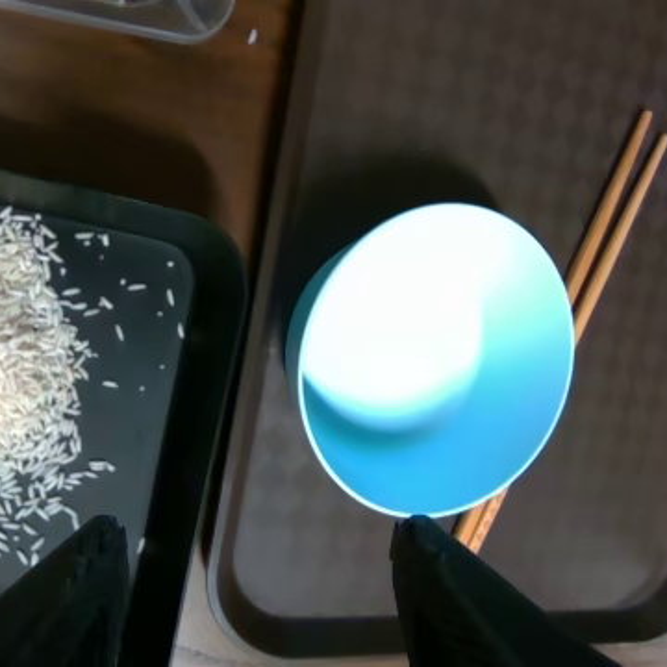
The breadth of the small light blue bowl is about 11.7 cm.
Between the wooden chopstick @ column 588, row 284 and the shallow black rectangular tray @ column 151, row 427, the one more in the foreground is the shallow black rectangular tray.
